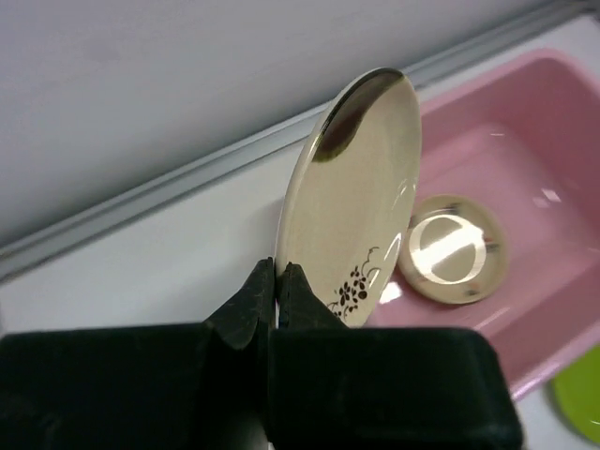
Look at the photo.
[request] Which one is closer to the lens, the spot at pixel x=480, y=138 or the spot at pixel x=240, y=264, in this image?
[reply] spot at pixel x=240, y=264
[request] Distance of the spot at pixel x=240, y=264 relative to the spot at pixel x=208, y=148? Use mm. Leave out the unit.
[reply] 186
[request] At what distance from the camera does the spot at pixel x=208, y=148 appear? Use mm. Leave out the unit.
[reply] 555
